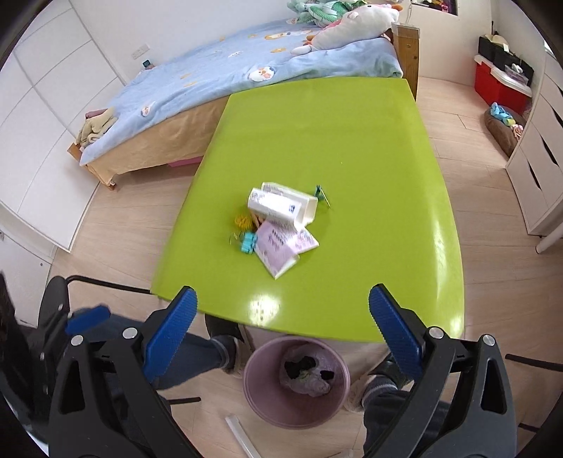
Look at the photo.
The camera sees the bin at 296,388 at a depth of 46.0 cm.
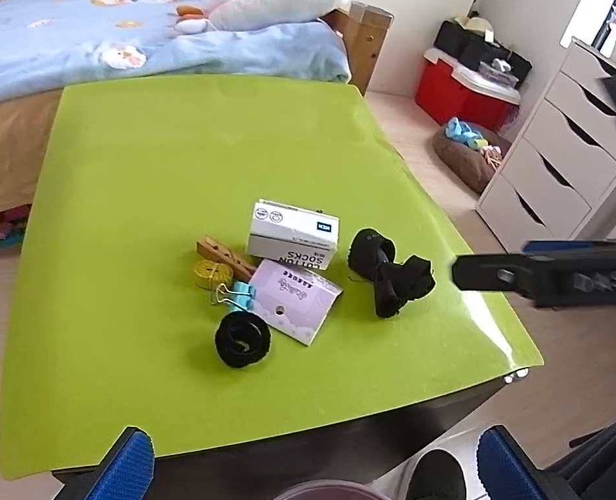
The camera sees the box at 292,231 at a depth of 29.2 cm.
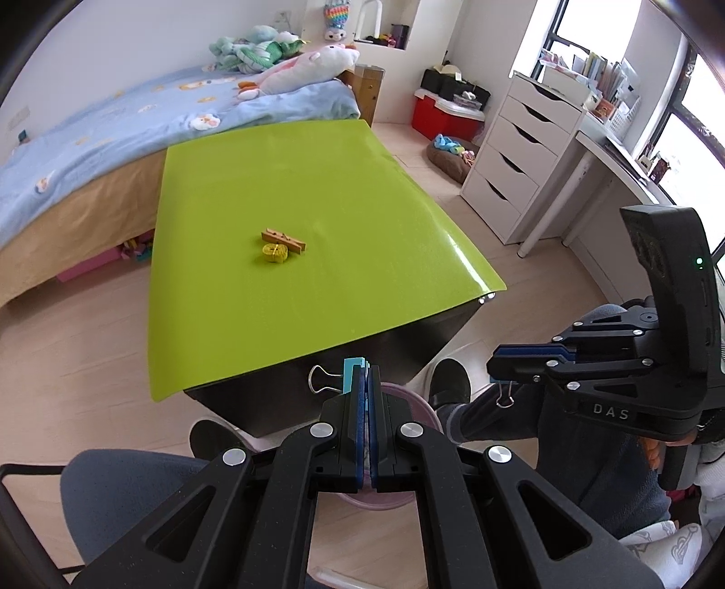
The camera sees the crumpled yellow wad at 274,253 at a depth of 30.8 cm.
